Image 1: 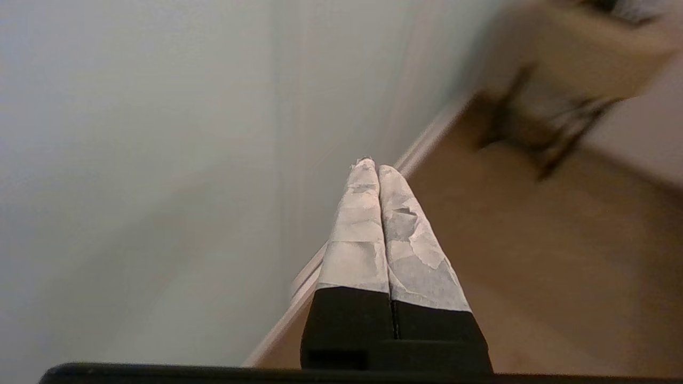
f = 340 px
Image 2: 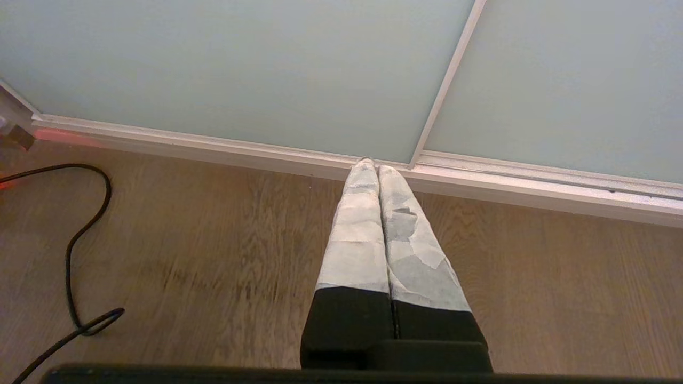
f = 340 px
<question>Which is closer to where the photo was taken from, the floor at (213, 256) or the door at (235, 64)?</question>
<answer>The door</answer>
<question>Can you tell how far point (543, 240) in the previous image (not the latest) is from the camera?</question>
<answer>1.27 metres</answer>
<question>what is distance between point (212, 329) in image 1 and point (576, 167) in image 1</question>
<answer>1.61 metres</answer>
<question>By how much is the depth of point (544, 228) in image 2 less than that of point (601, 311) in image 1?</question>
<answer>0.33 metres</answer>
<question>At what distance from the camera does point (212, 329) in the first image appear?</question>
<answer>0.54 metres</answer>
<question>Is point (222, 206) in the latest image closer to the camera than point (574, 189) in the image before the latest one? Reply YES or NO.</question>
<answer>YES</answer>
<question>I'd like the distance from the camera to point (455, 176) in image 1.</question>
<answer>1.37 metres</answer>
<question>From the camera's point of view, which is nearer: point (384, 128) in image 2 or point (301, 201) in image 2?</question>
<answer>Point (384, 128) in image 2</answer>
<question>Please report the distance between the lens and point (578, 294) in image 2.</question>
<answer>0.73 metres</answer>
